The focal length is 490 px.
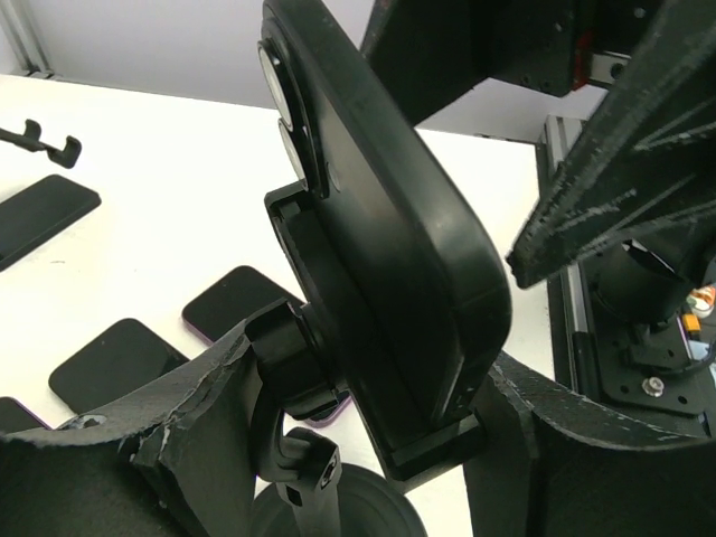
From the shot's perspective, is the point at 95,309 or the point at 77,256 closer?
the point at 95,309

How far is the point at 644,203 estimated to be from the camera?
0.121 m

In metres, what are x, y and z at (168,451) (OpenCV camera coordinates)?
(-0.027, 0.026, 0.069)

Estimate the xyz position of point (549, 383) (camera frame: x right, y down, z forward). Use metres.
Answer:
(0.038, 0.023, 0.094)

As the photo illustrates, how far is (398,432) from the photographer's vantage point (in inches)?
3.65

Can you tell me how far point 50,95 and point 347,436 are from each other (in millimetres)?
580

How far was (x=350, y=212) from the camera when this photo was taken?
8.1cm

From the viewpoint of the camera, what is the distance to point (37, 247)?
1.401 feet

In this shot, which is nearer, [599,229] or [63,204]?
[599,229]

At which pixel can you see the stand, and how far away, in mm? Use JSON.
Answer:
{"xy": [35, 215], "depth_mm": 447}

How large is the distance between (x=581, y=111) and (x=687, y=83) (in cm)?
58.6

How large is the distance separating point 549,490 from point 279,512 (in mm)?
245

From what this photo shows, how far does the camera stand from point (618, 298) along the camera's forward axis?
37.8 centimetres

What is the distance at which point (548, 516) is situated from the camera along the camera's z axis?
6.6 cm

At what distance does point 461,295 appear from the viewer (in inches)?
2.21

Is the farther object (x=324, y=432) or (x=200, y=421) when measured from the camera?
(x=324, y=432)

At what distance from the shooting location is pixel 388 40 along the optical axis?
16.6 cm

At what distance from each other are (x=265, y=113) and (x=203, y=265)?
25.5cm

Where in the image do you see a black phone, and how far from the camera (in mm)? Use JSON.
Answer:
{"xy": [391, 224], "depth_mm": 64}
